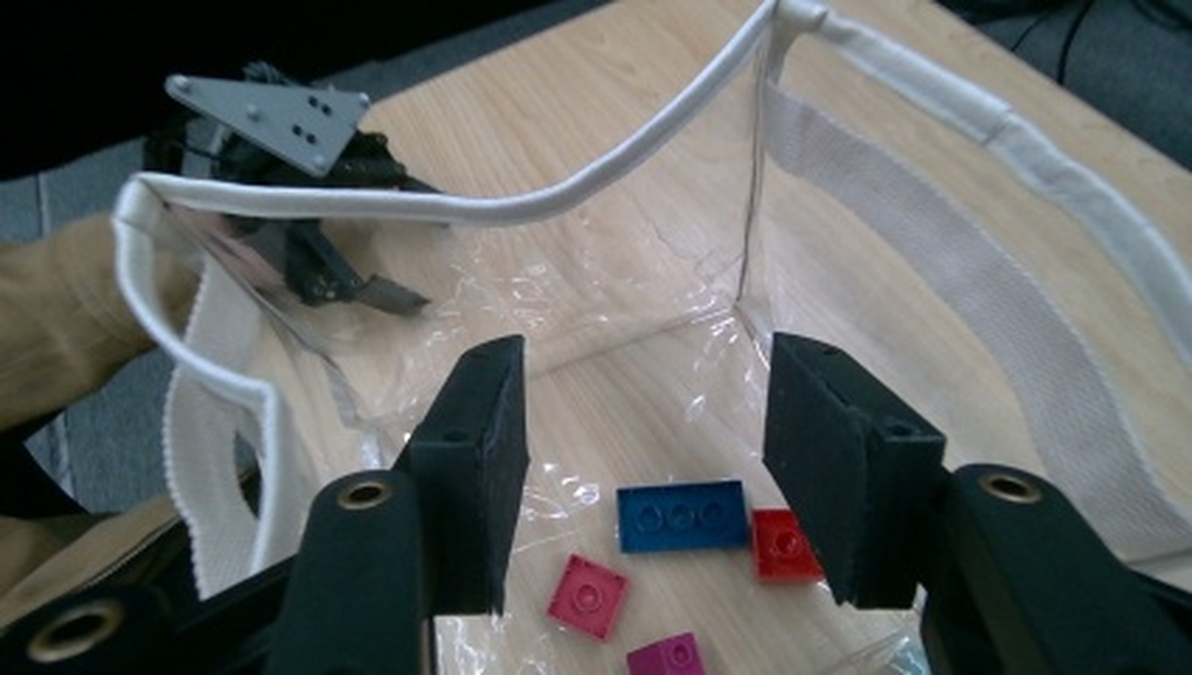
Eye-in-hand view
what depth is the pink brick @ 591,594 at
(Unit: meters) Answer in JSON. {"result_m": 0.295}
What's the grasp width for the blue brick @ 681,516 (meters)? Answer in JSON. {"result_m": 0.031}
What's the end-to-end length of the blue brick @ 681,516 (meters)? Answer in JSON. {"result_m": 0.063}
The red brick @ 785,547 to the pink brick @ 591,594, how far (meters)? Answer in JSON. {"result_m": 0.096}
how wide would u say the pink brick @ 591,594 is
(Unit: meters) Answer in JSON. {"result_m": 0.032}
